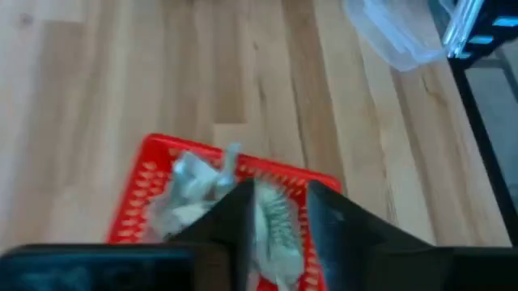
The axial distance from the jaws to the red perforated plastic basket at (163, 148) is 91 millimetres.
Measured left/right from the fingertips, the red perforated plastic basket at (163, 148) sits 85 millimetres to the left.
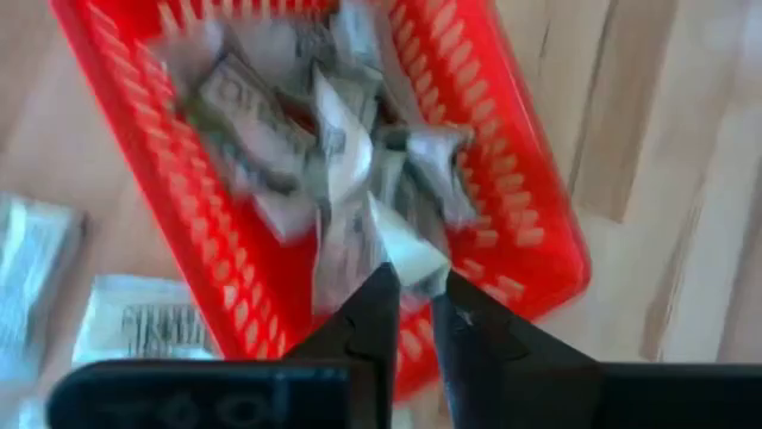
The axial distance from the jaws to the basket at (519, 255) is 36 millimetres.
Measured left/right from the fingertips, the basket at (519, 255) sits 41 millimetres to the right.
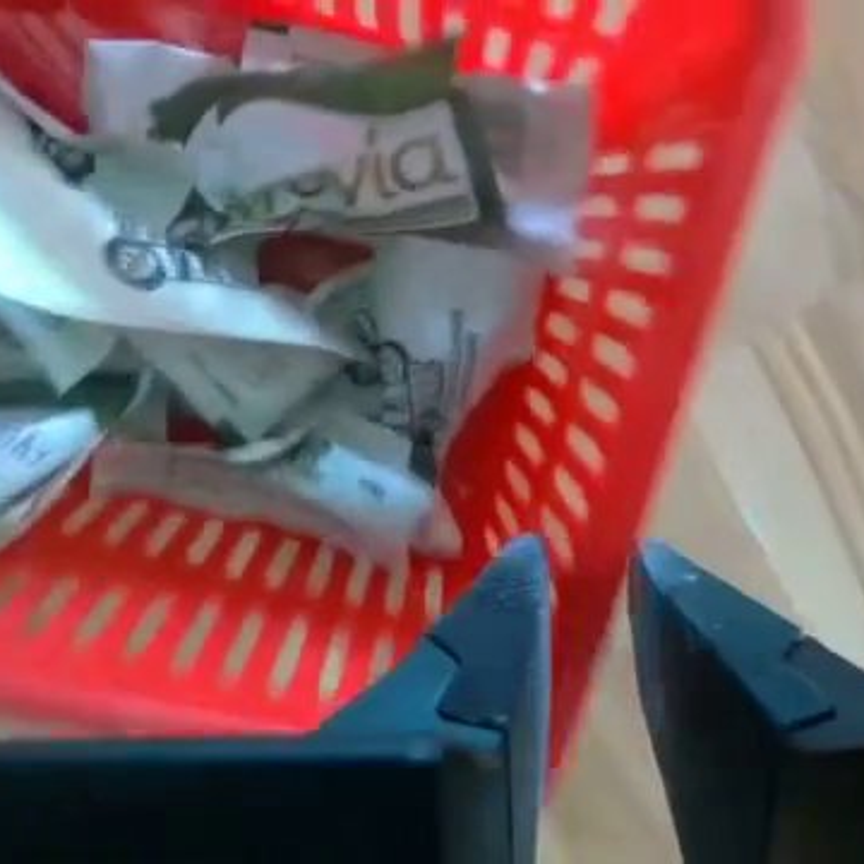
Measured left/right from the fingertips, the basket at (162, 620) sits 65 millimetres to the left.
